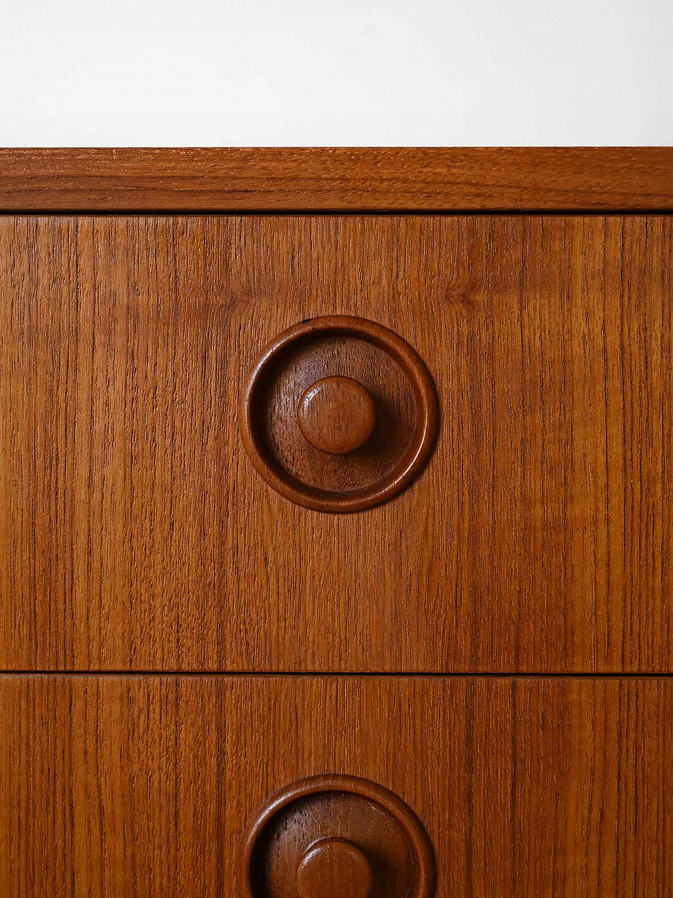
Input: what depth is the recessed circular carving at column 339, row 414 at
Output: 32.3 cm.
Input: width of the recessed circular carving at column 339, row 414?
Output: 7.3 cm.
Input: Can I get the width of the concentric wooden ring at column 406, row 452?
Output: 7.1 cm.
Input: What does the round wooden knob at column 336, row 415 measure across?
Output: 2.7 cm.
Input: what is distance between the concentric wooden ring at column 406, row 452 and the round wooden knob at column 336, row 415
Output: 3.7 cm.
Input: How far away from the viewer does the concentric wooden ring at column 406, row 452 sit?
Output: 34.6 cm.
